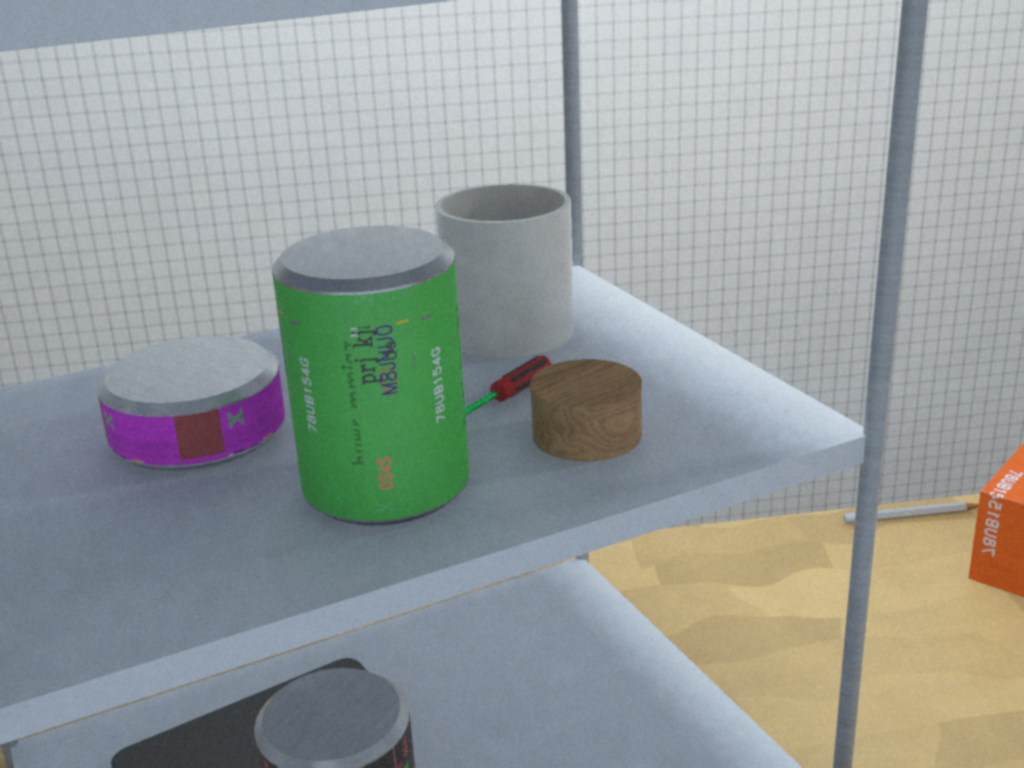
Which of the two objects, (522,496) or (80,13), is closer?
(80,13)

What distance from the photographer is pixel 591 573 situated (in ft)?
2.840

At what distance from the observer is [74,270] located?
1053mm

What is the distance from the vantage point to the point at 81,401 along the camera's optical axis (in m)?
0.630

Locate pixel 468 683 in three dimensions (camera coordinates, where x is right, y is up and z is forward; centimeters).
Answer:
(-2.7, -18.9, 76.1)

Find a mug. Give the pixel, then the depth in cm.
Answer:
(510,267), 63.4 cm

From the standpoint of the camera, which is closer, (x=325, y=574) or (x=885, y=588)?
(x=325, y=574)

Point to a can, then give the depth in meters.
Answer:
[374,372], 0.471 meters

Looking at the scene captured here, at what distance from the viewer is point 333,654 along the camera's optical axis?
0.794m

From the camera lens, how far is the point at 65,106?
994 millimetres

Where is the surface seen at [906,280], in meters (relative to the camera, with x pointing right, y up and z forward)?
(0.381, 0.100, 1.165)

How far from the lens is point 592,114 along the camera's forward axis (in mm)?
1056

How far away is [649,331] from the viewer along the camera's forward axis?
2.234 feet

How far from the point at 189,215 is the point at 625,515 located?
0.662 m

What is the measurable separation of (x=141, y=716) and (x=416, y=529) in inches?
13.48

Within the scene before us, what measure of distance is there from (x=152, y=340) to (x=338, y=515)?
2.115 ft

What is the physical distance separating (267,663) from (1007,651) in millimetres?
485

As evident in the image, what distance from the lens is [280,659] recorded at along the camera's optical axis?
2.597 feet

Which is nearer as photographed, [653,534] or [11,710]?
[11,710]
